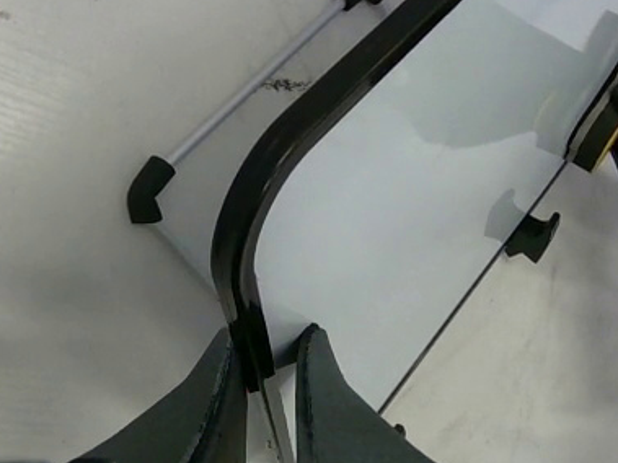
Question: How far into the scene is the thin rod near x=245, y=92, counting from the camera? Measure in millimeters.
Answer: 262

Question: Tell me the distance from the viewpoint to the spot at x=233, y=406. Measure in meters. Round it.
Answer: 0.11

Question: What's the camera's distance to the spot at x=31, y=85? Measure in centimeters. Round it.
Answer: 21

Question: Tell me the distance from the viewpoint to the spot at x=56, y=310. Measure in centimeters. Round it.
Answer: 22

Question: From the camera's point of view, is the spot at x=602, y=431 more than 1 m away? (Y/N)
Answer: N.

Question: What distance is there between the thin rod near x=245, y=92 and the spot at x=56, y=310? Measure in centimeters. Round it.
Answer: 11

